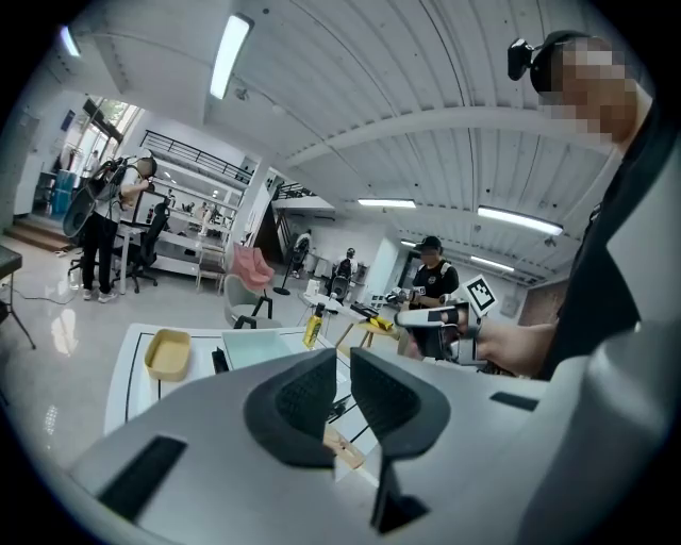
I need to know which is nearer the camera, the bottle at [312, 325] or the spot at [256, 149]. The bottle at [312, 325].
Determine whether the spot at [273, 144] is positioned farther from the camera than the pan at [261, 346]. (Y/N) Y.
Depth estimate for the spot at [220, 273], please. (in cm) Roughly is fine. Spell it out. Two hundred four centimetres.
